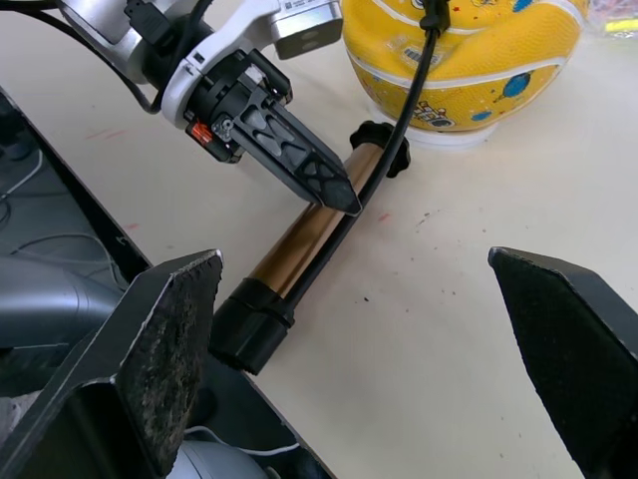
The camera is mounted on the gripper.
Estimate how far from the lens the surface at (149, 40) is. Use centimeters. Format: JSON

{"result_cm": 19.7}

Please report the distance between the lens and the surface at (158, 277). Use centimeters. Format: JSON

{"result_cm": 7.4}

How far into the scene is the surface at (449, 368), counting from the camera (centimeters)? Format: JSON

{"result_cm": 20.1}

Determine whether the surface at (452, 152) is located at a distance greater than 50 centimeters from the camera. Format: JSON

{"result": false}

